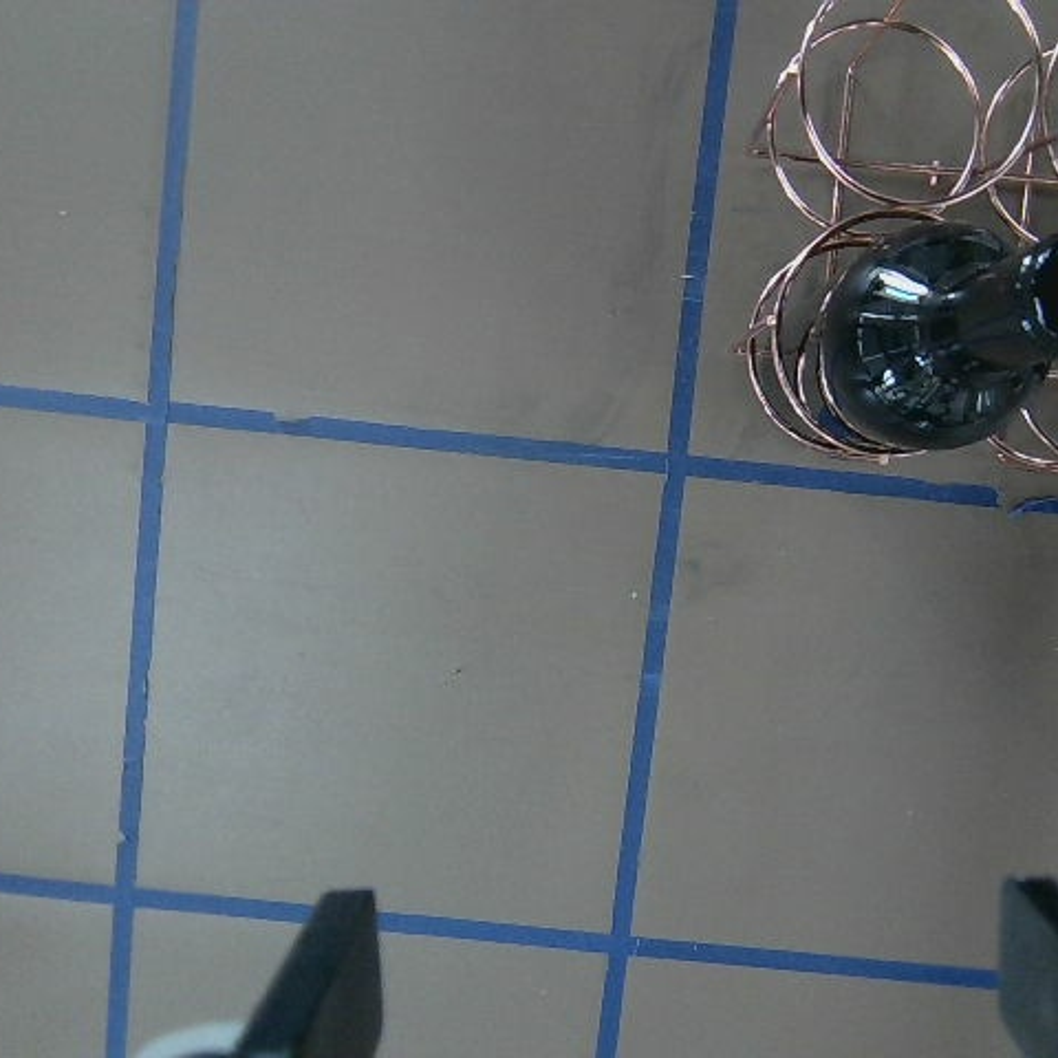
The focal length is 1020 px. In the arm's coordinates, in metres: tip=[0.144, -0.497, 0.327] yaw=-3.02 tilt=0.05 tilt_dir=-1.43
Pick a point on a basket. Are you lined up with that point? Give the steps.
Basket: pixel (867, 135)
Where the gripper would land: (635, 619)
Offset right in the picture: about 0.110 m
Offset up in the picture: about 0.224 m
Picture right, in the arm's axes = (cos(yaw), sin(yaw)) = (cos(-3.02), sin(-3.02)) = (-0.993, -0.121)
Picture up, in the arm's axes = (-sin(yaw), cos(yaw)) = (0.121, -0.993)
Move = offset right * picture right + offset up * picture up = 0.110 * (-0.993, -0.121) + 0.224 * (0.121, -0.993) = (-0.082, -0.236) m
New position = tip + move = (0.144, -0.497) + (-0.082, -0.236) = (0.062, -0.733) m
Length of the move = sqrt((-0.082)^2 + (-0.236)^2) = 0.250 m
Lined up (within 0.02 m)? 0.250 >= 0.02, so no
